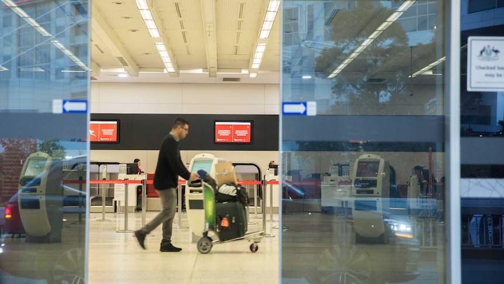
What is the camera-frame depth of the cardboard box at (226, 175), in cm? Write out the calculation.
Opposite edges: (225, 161), (225, 183)
Physical size parallel to the image plane ~ 27.8 cm
Size in pixels = 183 - 161 = 22 px
Focal length ~ 540 px
Distance = focal length * physical size / size in pixels = 540 * 27.8 / 22 = 682.4 cm
